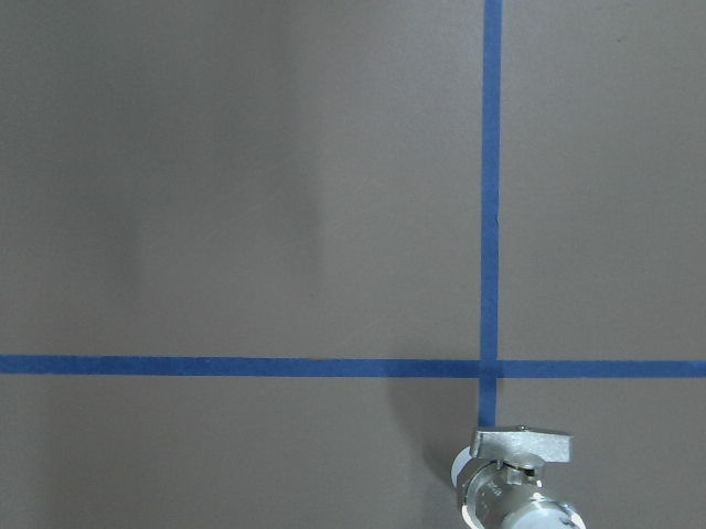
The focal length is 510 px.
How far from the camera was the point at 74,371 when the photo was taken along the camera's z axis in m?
0.271

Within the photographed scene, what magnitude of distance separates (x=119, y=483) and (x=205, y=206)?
15.5 centimetres

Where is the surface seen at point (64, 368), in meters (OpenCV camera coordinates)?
(-0.153, 0.054, 0.270)

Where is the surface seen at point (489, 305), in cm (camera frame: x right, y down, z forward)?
(7.7, 2.2, 28.8)

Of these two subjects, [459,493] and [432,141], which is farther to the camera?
[432,141]

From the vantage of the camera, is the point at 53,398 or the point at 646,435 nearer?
the point at 53,398

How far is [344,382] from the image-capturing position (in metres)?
0.283

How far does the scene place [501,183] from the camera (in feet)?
0.942

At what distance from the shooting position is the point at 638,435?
29.7 centimetres

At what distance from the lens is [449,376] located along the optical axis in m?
0.287

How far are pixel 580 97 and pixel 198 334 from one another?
0.822 feet

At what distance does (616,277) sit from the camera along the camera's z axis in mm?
294

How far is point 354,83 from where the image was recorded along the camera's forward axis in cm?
27.9

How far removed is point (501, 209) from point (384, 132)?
7.8 centimetres

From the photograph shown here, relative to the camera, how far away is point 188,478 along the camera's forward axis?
10.89 inches

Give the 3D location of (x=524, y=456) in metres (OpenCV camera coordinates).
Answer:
(0.080, 0.088, 0.238)

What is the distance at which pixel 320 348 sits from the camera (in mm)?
281

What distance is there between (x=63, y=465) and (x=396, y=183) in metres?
0.234

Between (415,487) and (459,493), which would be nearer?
(459,493)

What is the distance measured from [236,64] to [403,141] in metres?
0.098

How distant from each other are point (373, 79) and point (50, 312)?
213 mm
